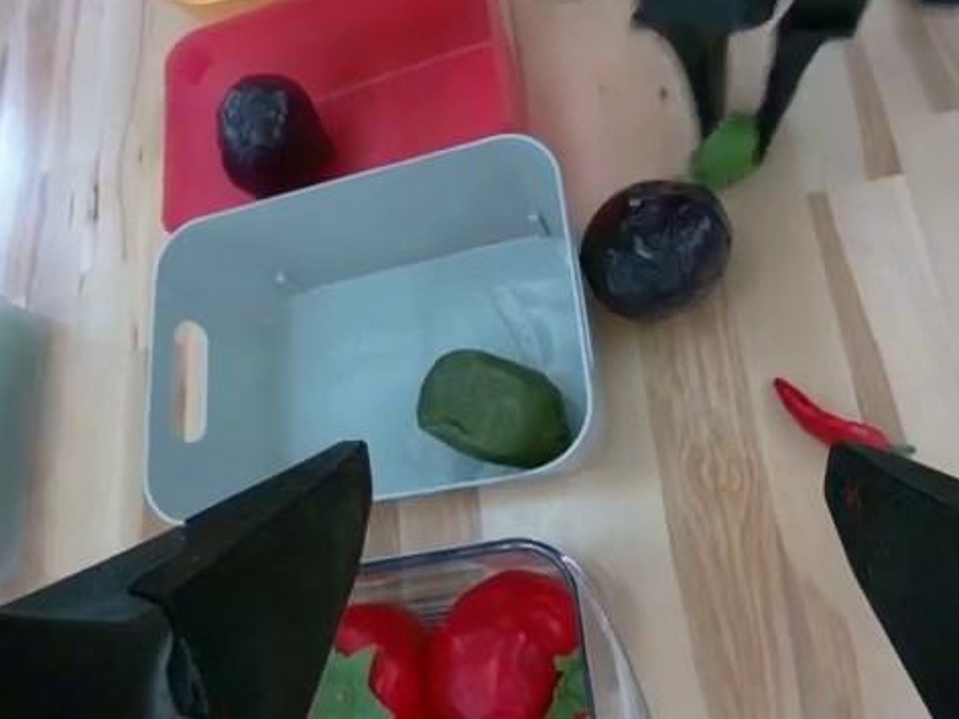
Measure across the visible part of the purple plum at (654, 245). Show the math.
Physical size ≈ 5.7 cm
Edge pixels: (626, 188), (685, 306)
Size in the image = sqrt((685 - 626)^2 + (306 - 188)^2) = 132 px
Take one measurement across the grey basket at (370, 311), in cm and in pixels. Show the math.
Physical size ≈ 15.5 cm
Edge pixels: (332, 181), (381, 499)
Size in the image = sqrt((381 - 332)^2 + (499 - 181)^2) = 322 px
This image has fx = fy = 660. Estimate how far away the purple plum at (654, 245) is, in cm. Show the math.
Depth = focal length * physical size / size in the image = 660 * 5.7 / 132 = 28.5 cm
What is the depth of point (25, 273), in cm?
43.8
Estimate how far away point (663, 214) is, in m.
0.271
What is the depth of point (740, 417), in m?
0.297
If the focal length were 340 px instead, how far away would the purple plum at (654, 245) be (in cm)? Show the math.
Depth = focal length * physical size / size in the image = 340 * 5.7 / 132 = 14.7 cm
